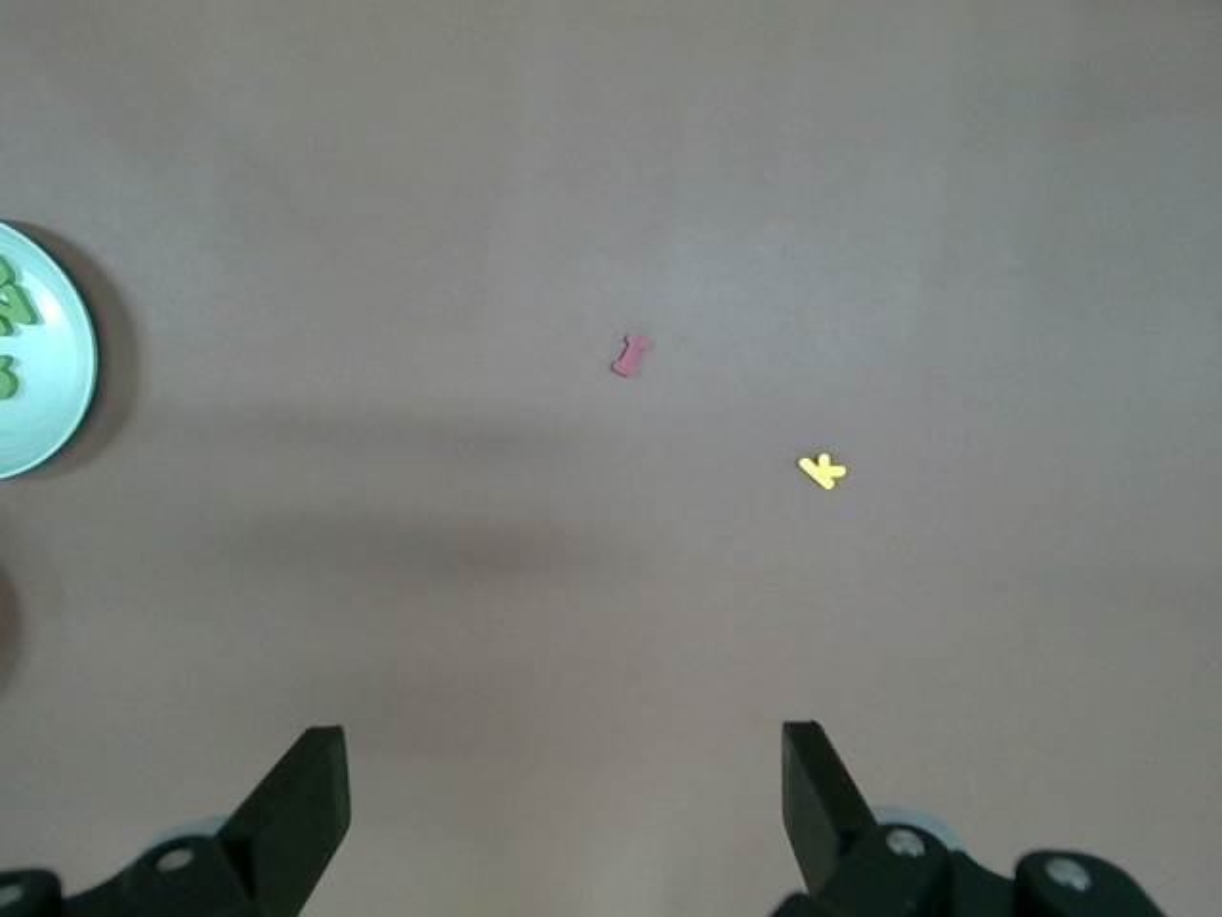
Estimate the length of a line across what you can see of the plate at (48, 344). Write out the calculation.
Actual span ≈ 14.7 cm
Edges: (48, 256), (48, 457)
Apparent span = 457 − 256 = 201 px
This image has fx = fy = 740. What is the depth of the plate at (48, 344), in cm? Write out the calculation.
Depth = focal length × actual span ÷ apparent span = 740 × 14.7 ÷ 201 = 54.1 cm
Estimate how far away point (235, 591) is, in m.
0.59
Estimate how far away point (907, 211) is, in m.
0.56
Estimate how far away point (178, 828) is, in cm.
62.2
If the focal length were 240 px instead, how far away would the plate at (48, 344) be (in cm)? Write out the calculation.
Depth = focal length × actual span ÷ apparent span = 240 × 14.7 ÷ 201 = 17.6 cm
